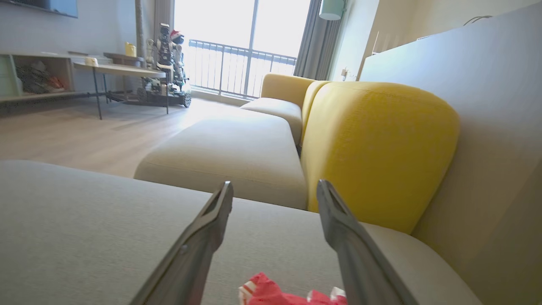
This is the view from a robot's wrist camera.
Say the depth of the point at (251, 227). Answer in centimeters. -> 38 centimeters
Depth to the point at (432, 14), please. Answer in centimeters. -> 122 centimeters
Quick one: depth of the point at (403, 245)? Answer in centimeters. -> 45 centimeters
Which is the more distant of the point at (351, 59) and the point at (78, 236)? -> the point at (351, 59)
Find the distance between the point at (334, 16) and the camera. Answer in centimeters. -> 273 centimeters
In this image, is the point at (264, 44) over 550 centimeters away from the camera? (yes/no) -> no
